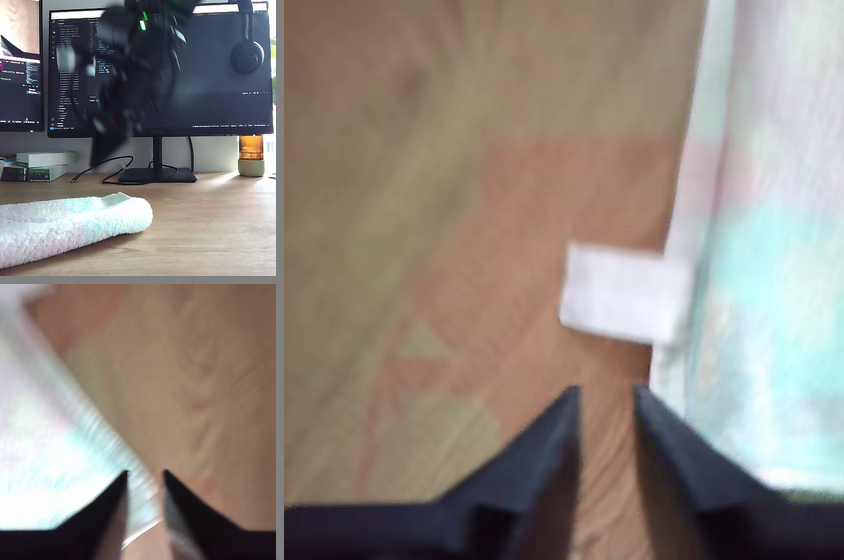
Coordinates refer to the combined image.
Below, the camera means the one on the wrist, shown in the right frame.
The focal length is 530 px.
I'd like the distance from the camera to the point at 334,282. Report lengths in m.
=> Approx. 0.231 m
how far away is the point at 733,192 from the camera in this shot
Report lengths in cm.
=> Approx. 18.8 cm
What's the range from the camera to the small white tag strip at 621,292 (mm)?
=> Approx. 192 mm
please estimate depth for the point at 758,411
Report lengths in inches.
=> Approx. 6.9 in
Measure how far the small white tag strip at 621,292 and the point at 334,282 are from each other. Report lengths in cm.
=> Approx. 12.5 cm
